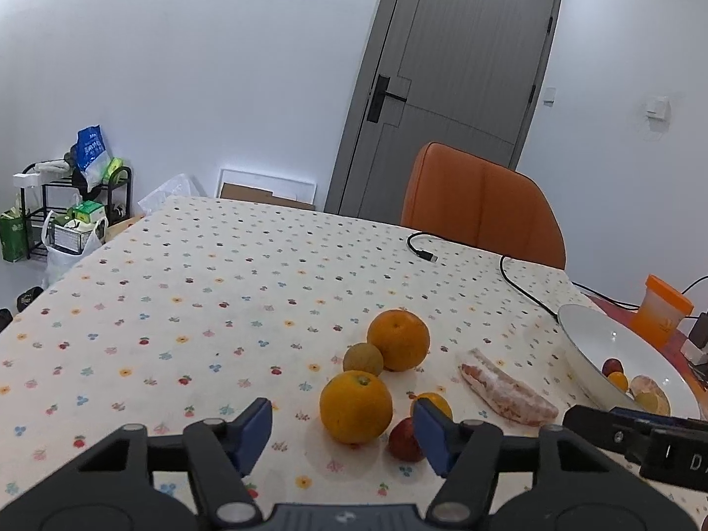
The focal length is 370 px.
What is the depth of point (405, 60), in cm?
132.8
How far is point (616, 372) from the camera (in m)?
0.275
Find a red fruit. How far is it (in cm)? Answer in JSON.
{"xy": [401, 444], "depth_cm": 17.8}
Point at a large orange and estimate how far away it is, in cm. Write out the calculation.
Location: (401, 337)
Edge pixels: (382, 312), (418, 365)
Size in pixels = sqrt((418 - 382)**2 + (365 - 312)**2) = 64 px
Real size ~ 4.2 cm
Depth = focal length * real size / size in pixels = 370 * 4.2 / 64 = 24.3 cm
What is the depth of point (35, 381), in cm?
15.0
